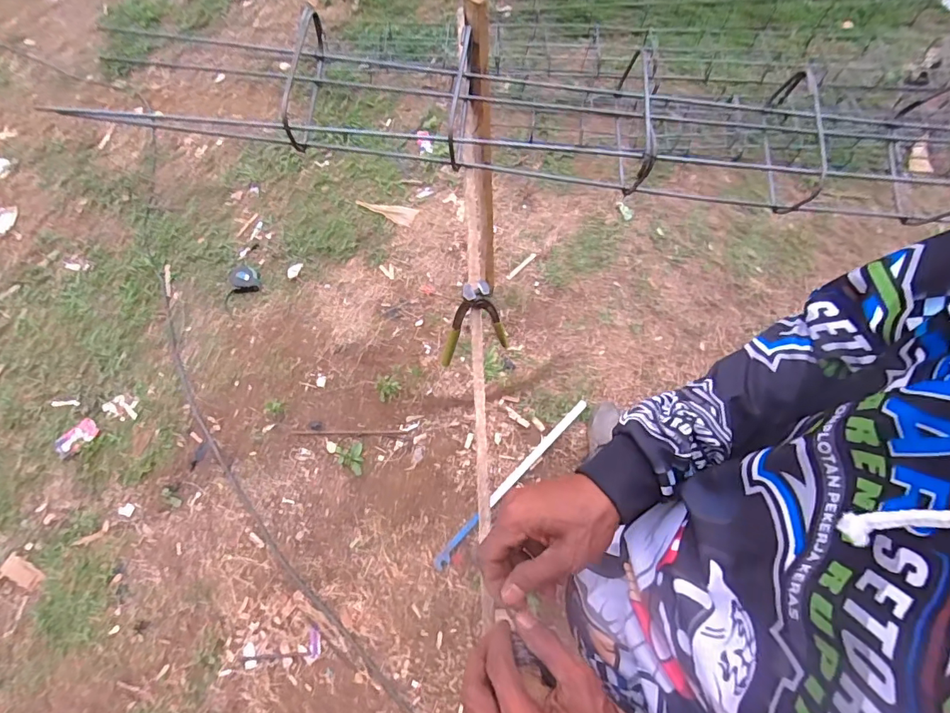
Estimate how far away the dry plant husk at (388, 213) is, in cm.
172.7
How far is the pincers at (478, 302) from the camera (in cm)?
65.6
